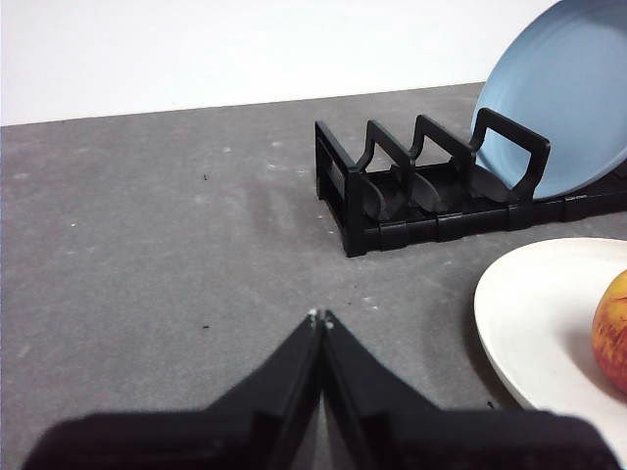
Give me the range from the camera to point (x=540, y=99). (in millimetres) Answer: It's roughly 440mm from the lens.
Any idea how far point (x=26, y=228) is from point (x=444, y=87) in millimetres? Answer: Close to 677mm.
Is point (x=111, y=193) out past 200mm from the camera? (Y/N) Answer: Y
